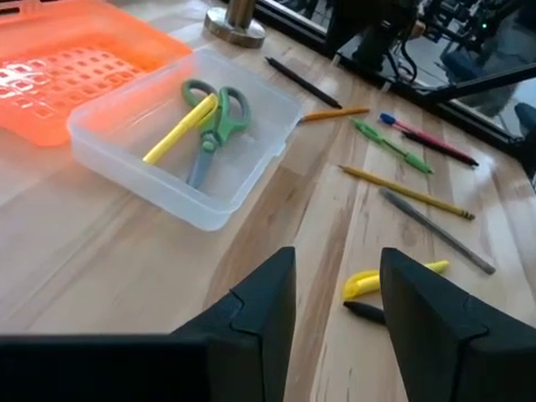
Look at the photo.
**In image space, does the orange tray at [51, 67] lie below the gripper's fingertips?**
No.

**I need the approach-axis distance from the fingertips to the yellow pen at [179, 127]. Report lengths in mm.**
224 mm.

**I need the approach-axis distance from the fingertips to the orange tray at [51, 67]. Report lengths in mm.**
256 mm.

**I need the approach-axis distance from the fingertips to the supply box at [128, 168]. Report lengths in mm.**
141 mm.

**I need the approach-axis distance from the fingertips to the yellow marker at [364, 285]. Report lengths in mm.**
154 mm.

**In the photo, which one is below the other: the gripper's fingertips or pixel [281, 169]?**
The gripper's fingertips.

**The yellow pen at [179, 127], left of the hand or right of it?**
Left.

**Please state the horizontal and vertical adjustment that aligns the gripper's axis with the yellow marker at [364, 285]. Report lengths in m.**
0.033 m to the right, 0.105 m down.

